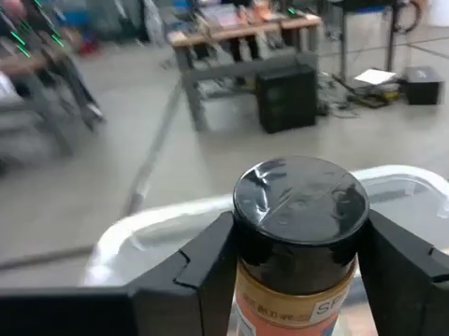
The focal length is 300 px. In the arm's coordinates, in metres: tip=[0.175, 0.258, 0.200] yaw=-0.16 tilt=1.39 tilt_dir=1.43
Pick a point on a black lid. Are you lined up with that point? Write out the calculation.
Black lid: pixel (298, 279)
Where the gripper would land if lowered straight down: (294, 223)
Gap right in the image ≈ -0.001 m
Gap up in the image ≈ -0.025 m
Image right, in the arm's axes = (cos(yaw), sin(yaw)) = (cos(-0.16), sin(-0.16)) = (0.987, -0.159)
Image up, in the arm's axes = (-sin(yaw), cos(yaw)) = (0.159, 0.987)
Move = gap right × image right + gap up × image up = -0.001 × (0.987, -0.159) + (-0.025) × (0.159, 0.987) = (-0.005, -0.025) m
Goal = tip + move = (0.175, 0.258) + (-0.005, -0.025) = (0.170, 0.233) m
Distance to move = √((-0.005)² + (-0.025)²) = 0.025 m
Lined up (within 0.02 m)? 0.025 ≥ 0.02, so no
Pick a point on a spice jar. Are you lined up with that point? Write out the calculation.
Spice jar: pixel (294, 219)
Where the gripper would land if lowered straight down: (294, 223)
Gap right in the image ≈ 0.000 m
Gap up in the image ≈ -0.017 m
Image right, in the arm's axes = (cos(yaw), sin(yaw)) = (cos(-0.16), sin(-0.16)) = (0.987, -0.159)
Image up, in the arm's axes = (-sin(yaw), cos(yaw)) = (0.159, 0.987)
Move = gap right × image right + gap up × image up = 0.000 × (0.987, -0.159) + (-0.017) × (0.159, 0.987) = (-0.003, -0.017) m
Goal = tip + move = (0.175, 0.258) + (-0.003, -0.017) = (0.172, 0.241) m
Distance to move = √((-0.003)² + (-0.017)²) = 0.017 m
Lined up (within 0.02 m)? 0.017 < 0.02, so yes
